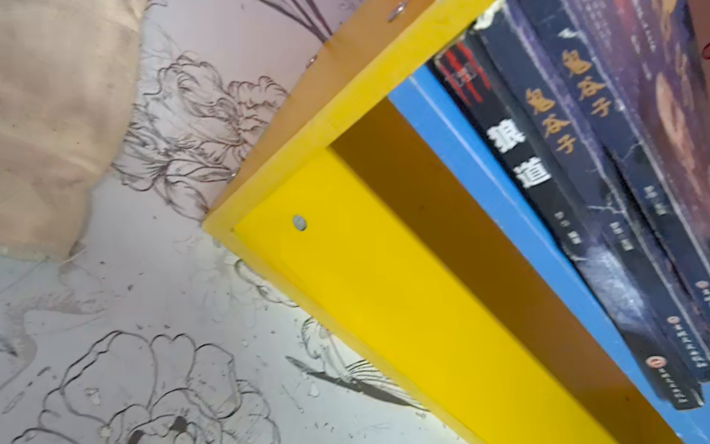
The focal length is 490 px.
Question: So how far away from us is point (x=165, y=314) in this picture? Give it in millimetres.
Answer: 236 mm from the camera.

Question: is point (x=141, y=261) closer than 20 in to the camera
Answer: Yep.

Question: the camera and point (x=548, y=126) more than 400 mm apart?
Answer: Nope.

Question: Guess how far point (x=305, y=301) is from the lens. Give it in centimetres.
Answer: That's 28.4 cm.

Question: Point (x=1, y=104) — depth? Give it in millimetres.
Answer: About 217 mm.

